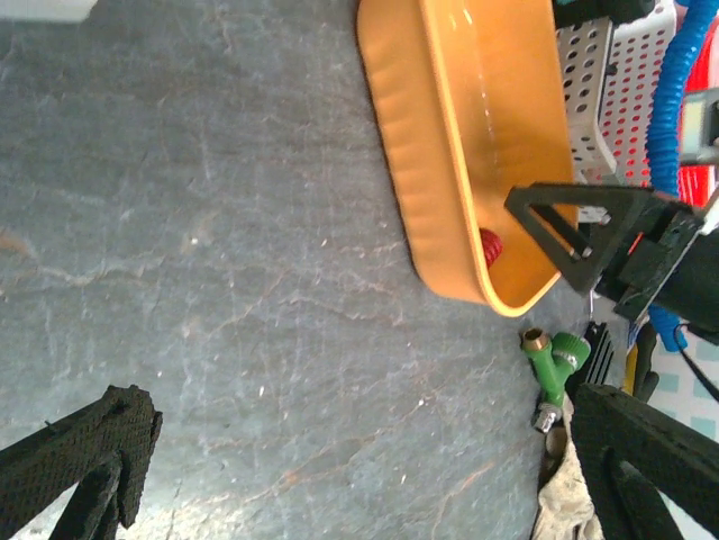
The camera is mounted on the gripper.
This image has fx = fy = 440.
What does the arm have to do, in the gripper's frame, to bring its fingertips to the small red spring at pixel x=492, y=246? right: 0.095 m; down: 0.057 m; forward: 0.249 m
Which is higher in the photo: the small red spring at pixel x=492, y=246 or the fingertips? the small red spring at pixel x=492, y=246
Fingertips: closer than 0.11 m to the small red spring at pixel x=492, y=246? no
